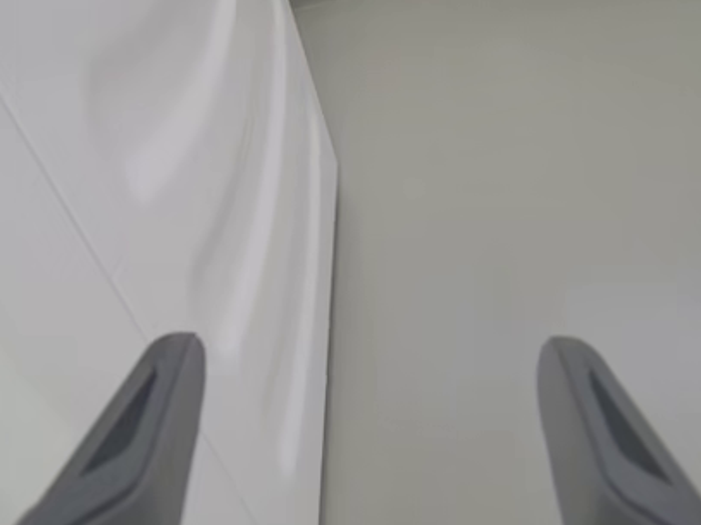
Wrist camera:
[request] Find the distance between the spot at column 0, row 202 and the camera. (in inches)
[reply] Roughly 8.8 inches
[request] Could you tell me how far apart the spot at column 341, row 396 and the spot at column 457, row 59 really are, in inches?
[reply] Roughly 16.6 inches
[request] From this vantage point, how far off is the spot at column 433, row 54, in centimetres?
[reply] Roughly 87.5 centimetres
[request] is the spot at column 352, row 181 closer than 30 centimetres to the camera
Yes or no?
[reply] No
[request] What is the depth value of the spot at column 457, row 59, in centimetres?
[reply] Roughly 85.4 centimetres
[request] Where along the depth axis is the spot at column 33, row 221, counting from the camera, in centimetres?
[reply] Roughly 23.6 centimetres
